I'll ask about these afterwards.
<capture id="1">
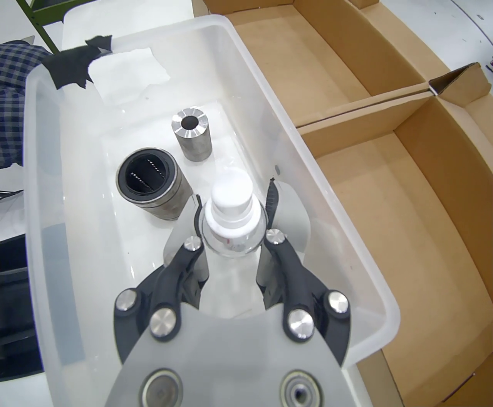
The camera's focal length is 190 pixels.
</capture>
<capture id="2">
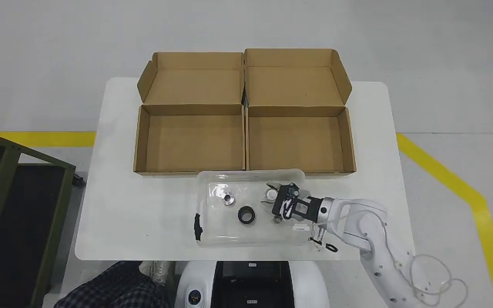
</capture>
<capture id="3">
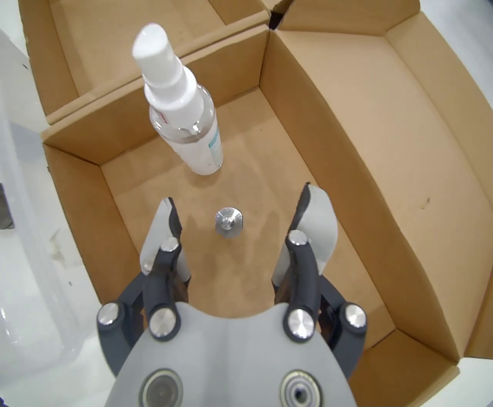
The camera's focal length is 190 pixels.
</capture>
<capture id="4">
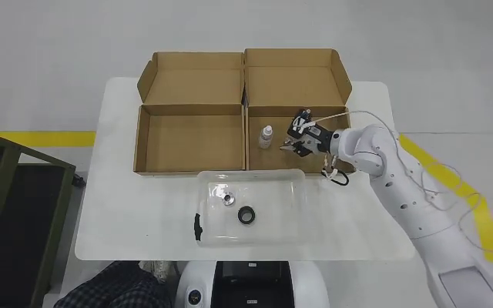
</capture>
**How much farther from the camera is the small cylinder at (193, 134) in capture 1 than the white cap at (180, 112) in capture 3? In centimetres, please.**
9.2

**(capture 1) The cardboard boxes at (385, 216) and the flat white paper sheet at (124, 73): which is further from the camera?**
cardboard boxes

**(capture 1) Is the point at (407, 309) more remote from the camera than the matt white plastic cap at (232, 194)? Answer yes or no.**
yes

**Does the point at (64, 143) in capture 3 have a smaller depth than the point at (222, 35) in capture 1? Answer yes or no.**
yes

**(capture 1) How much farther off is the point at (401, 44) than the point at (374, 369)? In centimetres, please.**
18.4

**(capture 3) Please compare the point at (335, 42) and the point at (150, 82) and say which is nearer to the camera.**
point at (150, 82)

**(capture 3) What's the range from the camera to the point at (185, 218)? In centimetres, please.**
19.2

